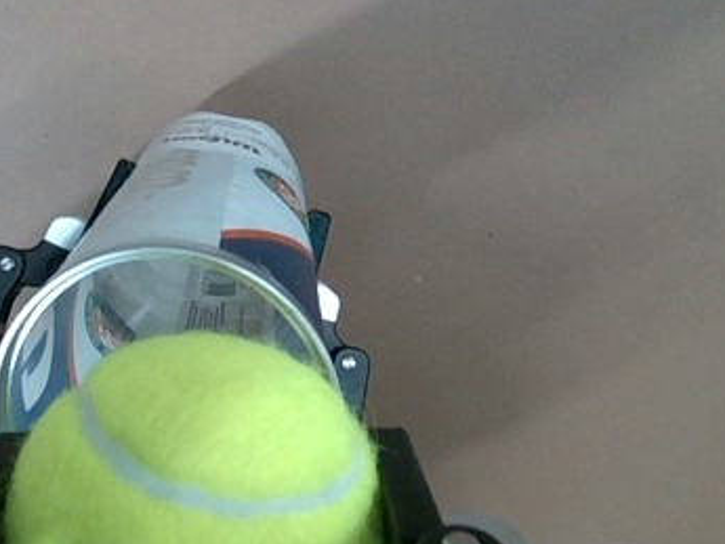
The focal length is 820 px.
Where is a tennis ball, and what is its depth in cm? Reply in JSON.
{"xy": [192, 524], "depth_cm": 11.3}
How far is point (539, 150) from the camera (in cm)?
36.7
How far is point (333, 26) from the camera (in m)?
0.358
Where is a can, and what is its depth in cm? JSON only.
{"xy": [200, 244], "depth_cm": 17.7}
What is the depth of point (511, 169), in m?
0.370
